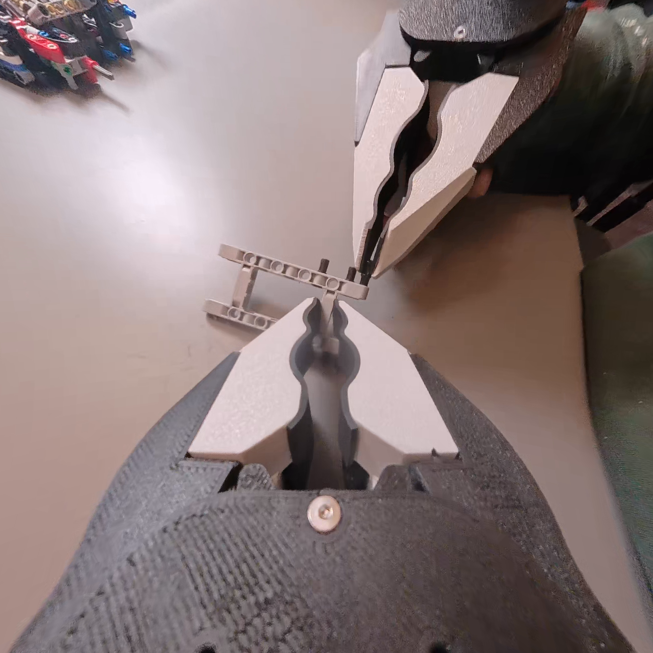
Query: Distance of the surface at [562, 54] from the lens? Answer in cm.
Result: Looking through the camera, the surface at [562, 54] is about 11.3 centimetres away.
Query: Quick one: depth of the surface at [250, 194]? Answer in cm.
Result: The z-distance from the camera to the surface at [250, 194] is 20.4 centimetres.
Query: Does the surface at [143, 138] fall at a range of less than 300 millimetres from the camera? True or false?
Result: True.
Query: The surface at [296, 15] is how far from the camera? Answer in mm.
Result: The surface at [296, 15] is at a depth of 323 millimetres.
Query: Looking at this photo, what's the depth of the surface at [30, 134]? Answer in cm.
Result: The estimated depth of the surface at [30, 134] from the camera is 19.0 centimetres.
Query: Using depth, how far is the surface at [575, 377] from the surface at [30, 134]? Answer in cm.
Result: A string stretched from the surface at [575, 377] to the surface at [30, 134] would measure 41.4 centimetres.
